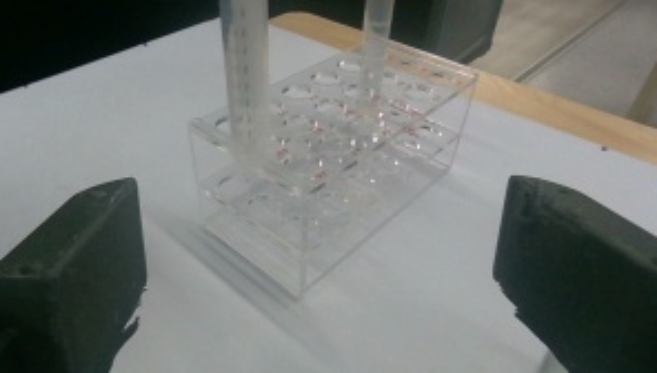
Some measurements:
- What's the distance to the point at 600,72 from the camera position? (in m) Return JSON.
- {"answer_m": 2.14}
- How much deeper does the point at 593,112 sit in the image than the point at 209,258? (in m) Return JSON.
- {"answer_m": 0.20}
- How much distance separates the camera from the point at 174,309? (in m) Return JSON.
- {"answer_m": 0.23}
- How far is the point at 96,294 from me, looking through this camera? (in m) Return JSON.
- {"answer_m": 0.07}
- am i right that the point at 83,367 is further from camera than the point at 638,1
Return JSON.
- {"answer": false}
